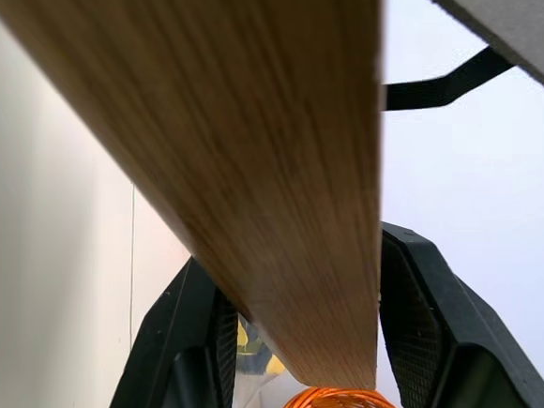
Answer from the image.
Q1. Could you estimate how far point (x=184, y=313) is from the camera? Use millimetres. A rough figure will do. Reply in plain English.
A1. The estimated depth of point (x=184, y=313) from the camera is 64 mm.

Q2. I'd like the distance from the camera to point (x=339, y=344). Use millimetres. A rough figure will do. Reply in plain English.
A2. The z-distance from the camera to point (x=339, y=344) is 82 mm.

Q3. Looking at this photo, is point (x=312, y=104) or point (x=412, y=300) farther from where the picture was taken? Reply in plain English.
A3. From the camera's viewpoint, the farther of point (x=312, y=104) and point (x=412, y=300) is point (x=412, y=300).

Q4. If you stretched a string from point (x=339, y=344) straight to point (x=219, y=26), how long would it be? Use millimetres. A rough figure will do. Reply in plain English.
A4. The straight-line distance between point (x=339, y=344) and point (x=219, y=26) is 70 mm.

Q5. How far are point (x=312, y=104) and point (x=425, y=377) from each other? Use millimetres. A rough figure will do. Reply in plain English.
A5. Straight-line distance, point (x=312, y=104) to point (x=425, y=377): 52 mm.

